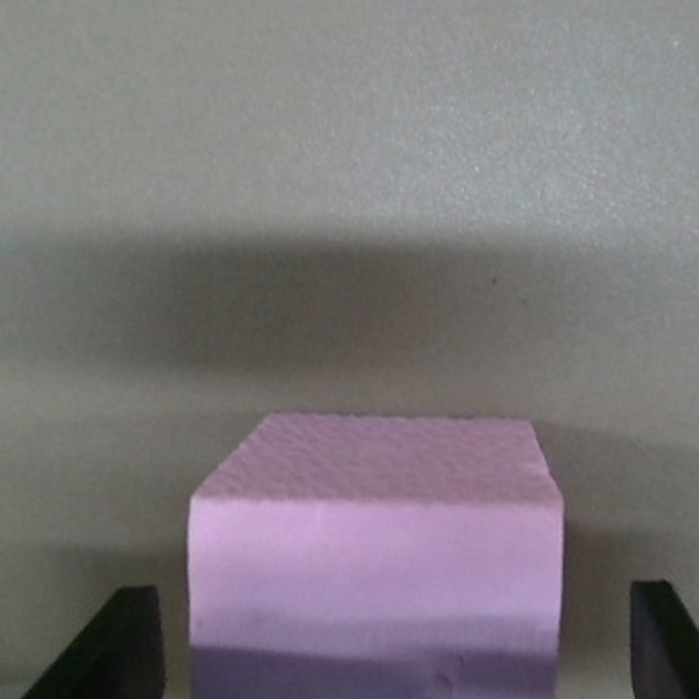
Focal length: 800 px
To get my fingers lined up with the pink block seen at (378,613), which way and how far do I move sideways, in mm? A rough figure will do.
Left by 1 millimeter

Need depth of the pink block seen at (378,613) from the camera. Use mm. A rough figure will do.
126 millimeters

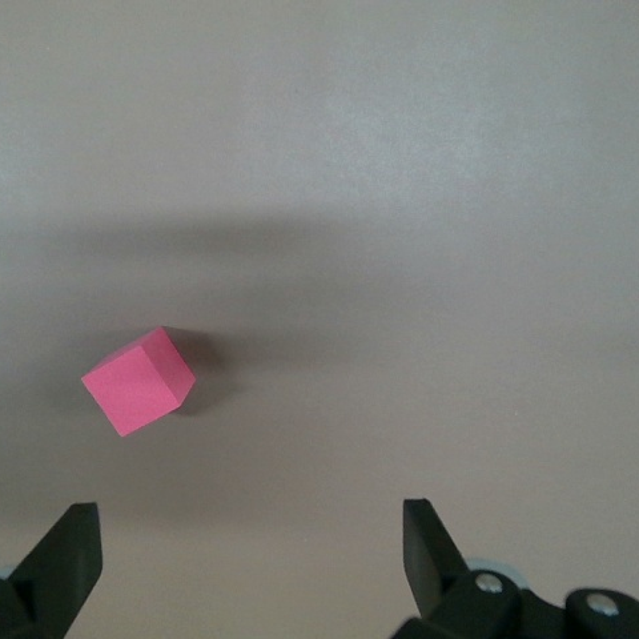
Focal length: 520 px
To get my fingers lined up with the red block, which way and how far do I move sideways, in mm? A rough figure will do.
Left by 106 millimeters

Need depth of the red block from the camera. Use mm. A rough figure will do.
413 millimeters

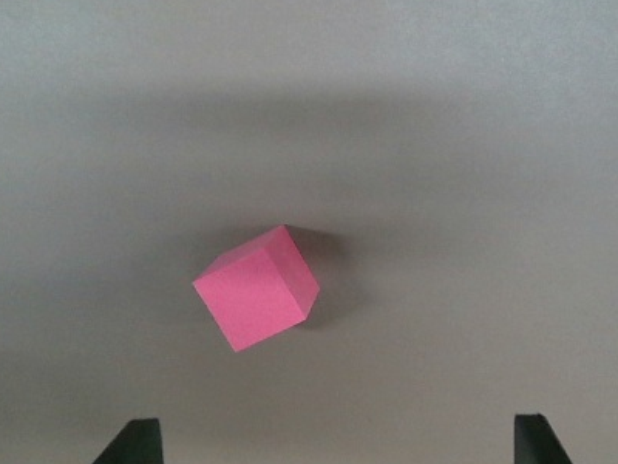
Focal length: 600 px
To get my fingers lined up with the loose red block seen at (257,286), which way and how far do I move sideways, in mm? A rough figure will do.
Left by 71 millimeters

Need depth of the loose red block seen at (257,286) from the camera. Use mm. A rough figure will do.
415 millimeters

